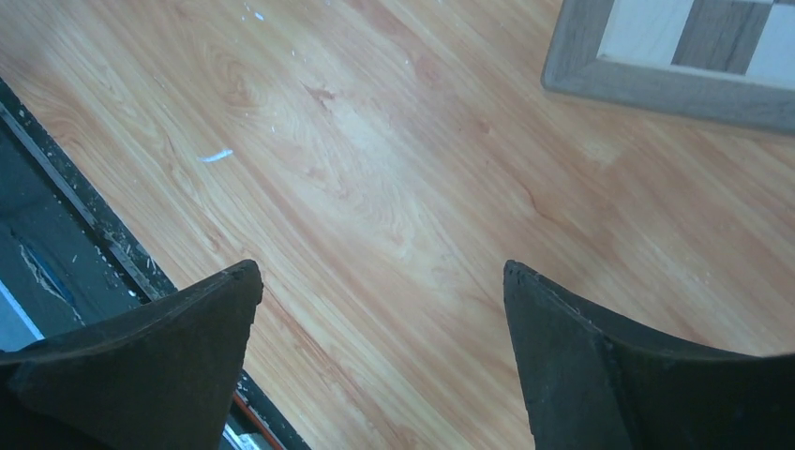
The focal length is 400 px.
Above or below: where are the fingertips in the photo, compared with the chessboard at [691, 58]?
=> below
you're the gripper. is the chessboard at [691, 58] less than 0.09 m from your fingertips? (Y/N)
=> N
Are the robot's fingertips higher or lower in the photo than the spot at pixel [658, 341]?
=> higher
